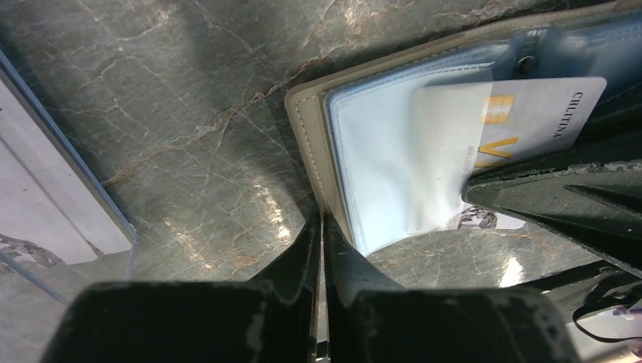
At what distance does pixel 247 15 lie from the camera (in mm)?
85

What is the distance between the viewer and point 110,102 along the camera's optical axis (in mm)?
94

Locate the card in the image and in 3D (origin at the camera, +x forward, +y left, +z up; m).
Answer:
[545,113], at (0.109, -0.074, 0.023)

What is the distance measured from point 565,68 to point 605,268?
26.7 centimetres

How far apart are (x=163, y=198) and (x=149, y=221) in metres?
0.01

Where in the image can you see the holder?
(303,136)

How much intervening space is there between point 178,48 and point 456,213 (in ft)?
0.43

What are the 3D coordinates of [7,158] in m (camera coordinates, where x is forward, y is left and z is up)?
(0.091, 0.089, 0.007)

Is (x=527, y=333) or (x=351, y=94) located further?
(x=351, y=94)

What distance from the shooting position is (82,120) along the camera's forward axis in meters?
0.10

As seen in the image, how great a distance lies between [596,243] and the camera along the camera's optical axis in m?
0.12

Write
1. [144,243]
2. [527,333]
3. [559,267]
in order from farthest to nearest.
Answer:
[559,267] → [144,243] → [527,333]

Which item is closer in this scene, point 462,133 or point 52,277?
point 462,133

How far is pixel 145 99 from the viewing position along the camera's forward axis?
0.312 feet

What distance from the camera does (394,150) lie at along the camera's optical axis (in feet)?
0.38

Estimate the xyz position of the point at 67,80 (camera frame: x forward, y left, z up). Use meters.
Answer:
(0.087, 0.069, 0.028)

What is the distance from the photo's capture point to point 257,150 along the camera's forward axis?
0.382ft

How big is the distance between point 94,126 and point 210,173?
0.04m

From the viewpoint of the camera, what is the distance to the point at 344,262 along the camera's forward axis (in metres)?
0.09
